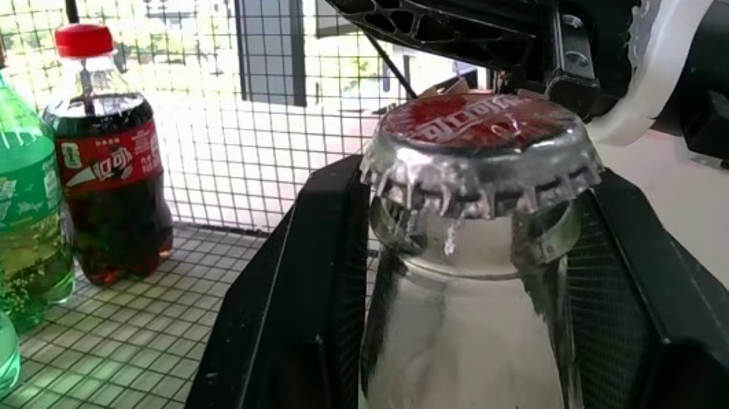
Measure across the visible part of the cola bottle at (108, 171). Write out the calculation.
Actual span: about 15.2 cm
Endpoints: (81, 25), (128, 273)
Apparent span = sqrt((128 - 81)^2 + (273 - 25)^2) = 252 px
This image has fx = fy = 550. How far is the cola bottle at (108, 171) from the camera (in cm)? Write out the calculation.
Distance = focal length * actual span / apparent span = 550 * 15.2 / 252 = 33.2 cm
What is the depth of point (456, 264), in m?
0.07
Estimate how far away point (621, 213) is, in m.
0.08
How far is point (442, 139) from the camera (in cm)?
7.3
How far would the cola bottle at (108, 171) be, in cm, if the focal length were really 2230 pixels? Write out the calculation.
Distance = focal length * actual span / apparent span = 2230 * 15.2 / 252 = 134.5 cm
